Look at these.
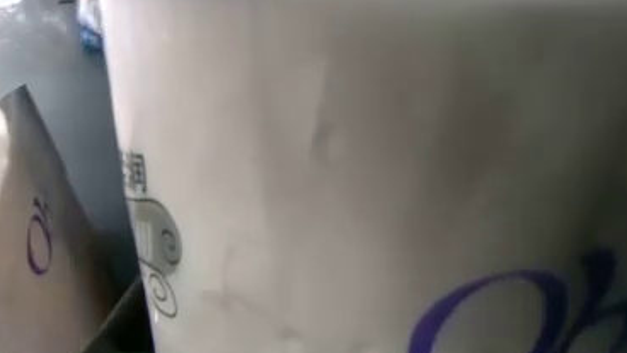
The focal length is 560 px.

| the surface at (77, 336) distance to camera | 23 centimeters |
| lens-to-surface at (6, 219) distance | 18 centimeters |
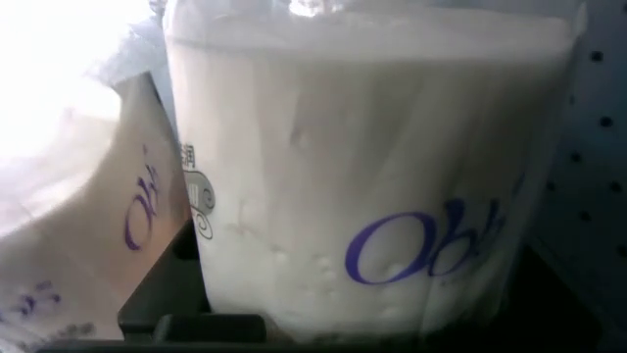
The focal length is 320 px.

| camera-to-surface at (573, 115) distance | 20 centimeters |
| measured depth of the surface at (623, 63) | 18 centimeters |
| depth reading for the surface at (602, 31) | 19 centimeters |
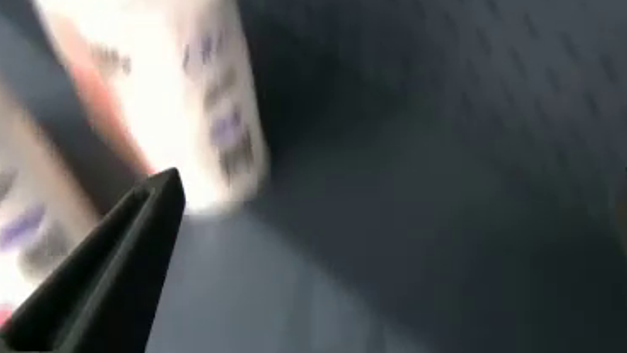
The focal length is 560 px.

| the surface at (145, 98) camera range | 29 centimeters |
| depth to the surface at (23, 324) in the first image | 20 centimeters |
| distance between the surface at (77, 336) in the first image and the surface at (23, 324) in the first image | 3 centimeters |
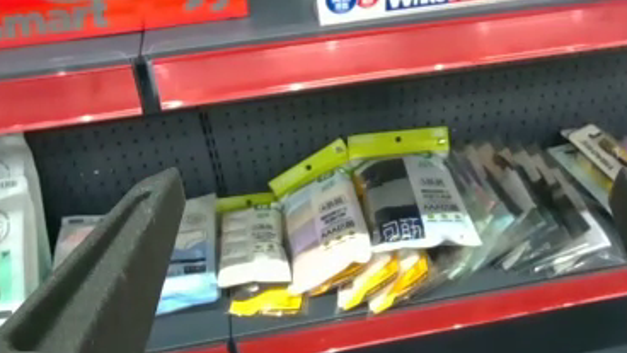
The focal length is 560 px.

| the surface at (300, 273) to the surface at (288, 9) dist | 38 centimeters |
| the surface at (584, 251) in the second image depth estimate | 20 centimeters |
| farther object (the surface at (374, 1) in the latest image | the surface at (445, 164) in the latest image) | The surface at (445, 164) in the latest image |
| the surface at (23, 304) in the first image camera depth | 20 centimeters |
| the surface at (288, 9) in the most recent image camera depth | 51 centimeters |
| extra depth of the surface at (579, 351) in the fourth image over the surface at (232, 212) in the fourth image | 21 centimeters |
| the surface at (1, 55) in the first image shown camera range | 22 centimeters |
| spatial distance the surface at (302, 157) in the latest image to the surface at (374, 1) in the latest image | 47 centimeters |
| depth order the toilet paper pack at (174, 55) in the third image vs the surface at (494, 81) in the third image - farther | The surface at (494, 81) in the third image |
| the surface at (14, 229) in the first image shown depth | 18 centimeters |
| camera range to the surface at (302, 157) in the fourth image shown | 93 centimeters |
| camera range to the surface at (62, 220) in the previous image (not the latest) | 32 centimeters |
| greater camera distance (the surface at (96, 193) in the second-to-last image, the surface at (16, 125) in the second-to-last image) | The surface at (96, 193) in the second-to-last image |
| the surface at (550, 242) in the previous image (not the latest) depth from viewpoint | 35 centimeters |
